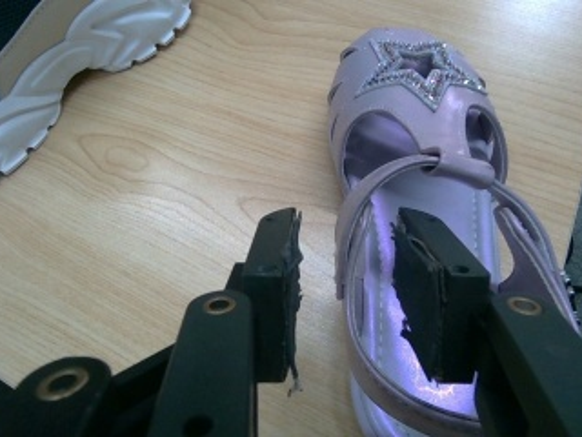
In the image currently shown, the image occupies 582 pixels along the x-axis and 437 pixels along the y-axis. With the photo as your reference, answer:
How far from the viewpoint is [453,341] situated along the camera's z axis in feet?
0.244

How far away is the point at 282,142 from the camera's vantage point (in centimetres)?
19.7

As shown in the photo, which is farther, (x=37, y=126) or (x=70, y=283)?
(x=37, y=126)

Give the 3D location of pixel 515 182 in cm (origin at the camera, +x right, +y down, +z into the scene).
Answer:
(10.2, -1.6, 17.3)

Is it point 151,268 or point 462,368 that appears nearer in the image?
point 462,368

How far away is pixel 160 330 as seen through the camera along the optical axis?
161mm

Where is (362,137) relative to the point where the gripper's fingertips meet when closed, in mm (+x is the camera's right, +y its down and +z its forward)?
(10, -35, 28)

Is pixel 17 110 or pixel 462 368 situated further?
pixel 17 110

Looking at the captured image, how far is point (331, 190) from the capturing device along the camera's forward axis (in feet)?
0.595

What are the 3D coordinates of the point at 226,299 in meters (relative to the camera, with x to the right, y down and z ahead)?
(-0.012, 0.015, 0.072)

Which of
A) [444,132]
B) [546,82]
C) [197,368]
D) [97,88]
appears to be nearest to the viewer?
[197,368]

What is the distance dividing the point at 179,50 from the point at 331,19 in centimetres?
9.3

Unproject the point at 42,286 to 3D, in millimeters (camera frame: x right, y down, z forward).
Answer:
(-106, 29, 175)

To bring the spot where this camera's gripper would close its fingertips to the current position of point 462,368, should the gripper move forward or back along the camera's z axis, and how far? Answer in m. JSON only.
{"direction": "back", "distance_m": 0.036}

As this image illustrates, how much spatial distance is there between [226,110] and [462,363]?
0.174 metres

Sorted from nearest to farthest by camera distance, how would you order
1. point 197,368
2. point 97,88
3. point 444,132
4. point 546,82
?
1. point 197,368
2. point 444,132
3. point 546,82
4. point 97,88

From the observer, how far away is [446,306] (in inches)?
2.86

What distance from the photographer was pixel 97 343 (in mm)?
161

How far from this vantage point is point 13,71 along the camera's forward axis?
7.56 inches

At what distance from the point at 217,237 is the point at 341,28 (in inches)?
5.79

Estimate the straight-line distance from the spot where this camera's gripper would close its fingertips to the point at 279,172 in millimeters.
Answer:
85

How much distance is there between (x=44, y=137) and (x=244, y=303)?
195 millimetres

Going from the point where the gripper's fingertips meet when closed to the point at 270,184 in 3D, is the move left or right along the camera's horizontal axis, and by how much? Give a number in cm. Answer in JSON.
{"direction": "left", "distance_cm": 2.5}

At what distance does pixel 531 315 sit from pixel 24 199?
21.7 cm

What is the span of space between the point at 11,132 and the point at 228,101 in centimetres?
10.6

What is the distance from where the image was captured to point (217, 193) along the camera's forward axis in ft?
0.614

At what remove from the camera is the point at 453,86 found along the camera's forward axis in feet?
0.439
